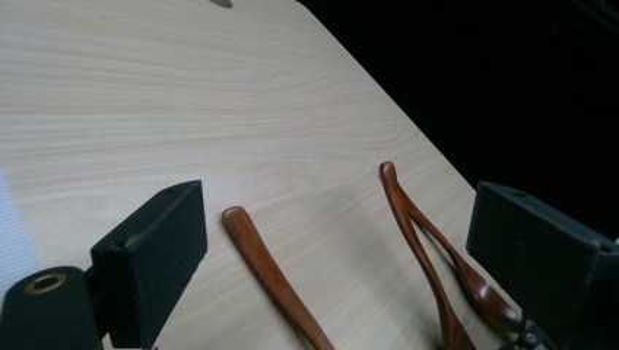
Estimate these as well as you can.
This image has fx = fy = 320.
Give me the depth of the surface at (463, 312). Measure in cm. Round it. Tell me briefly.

The surface at (463, 312) lies at roughly 27 cm from the camera.

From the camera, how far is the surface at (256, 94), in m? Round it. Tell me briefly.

Measured from the camera, the surface at (256, 94) is 0.30 m away.

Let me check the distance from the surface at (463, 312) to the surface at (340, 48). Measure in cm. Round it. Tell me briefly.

Going straight from the surface at (463, 312) to the surface at (340, 48) covers 45 cm.

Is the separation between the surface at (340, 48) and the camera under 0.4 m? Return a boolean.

False

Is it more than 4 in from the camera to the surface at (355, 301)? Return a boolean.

True

